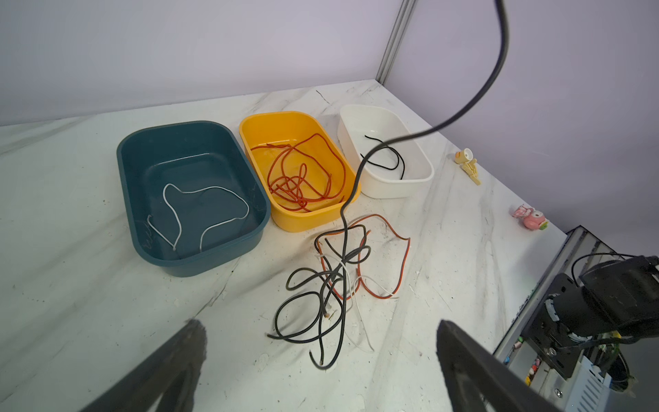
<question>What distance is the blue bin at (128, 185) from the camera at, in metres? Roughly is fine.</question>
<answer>The depth is 0.31 metres.</answer>
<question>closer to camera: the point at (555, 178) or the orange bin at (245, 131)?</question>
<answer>The orange bin at (245, 131) is in front.</answer>
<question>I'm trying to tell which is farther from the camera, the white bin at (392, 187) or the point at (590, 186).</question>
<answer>The point at (590, 186) is deeper.</answer>
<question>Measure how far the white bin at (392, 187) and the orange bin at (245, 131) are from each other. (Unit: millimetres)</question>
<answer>About 299 millimetres.</answer>
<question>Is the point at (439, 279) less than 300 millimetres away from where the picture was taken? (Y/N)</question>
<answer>N</answer>
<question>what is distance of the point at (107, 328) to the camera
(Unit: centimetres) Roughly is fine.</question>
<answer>27 centimetres or so.</answer>
